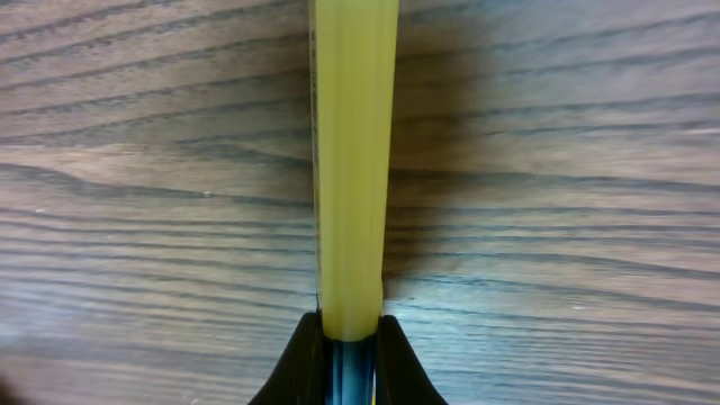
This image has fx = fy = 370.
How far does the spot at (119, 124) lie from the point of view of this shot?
99 mm.
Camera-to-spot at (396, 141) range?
90 mm.
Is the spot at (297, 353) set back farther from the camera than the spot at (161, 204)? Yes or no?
No.
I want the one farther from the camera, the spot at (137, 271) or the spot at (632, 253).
The spot at (137, 271).
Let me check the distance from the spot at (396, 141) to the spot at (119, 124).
75 mm.
